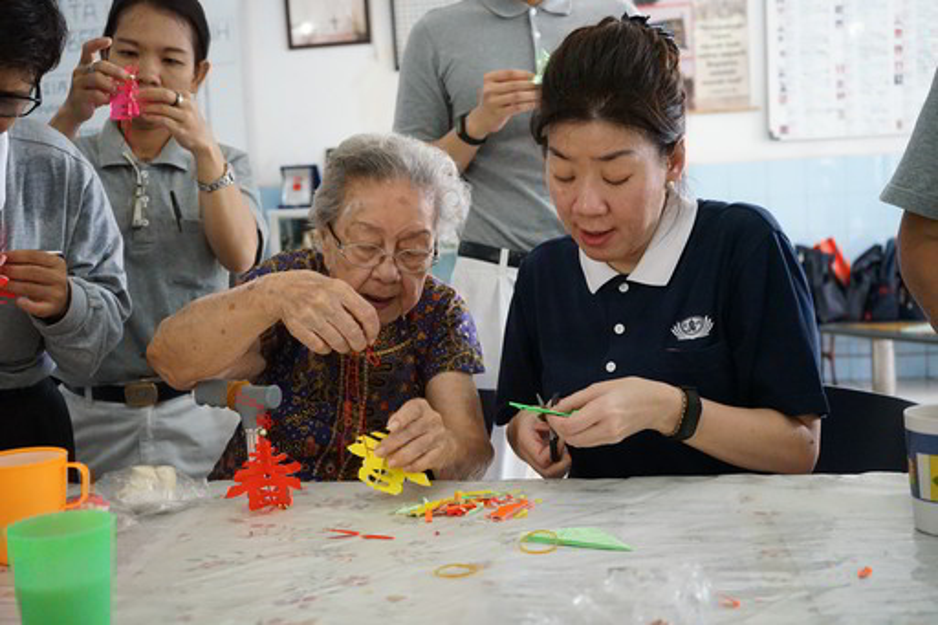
How long is the paper scrap on table at (583, 539) please? A rough figure will do.
0.1 meters.
What's the camera depth reading for the paper scrap on table at (583, 539)? A rough figure will do.
1.4 meters.
Find the depth of the plastic bag at (151, 490). A rough figure will do.
1.6 meters.
0.2 meters of clearance, enough for the green plastic cup at (63, 567)? (Y/N)
Y.
need distance the green plastic cup at (63, 567) to the elderly woman's eyeglasses at (380, 253)
A rough figure will do.
0.7 meters.
Between the elderly woman's eyeglasses at (380, 253) and the green plastic cup at (63, 567), what's closest to the camera?
The green plastic cup.
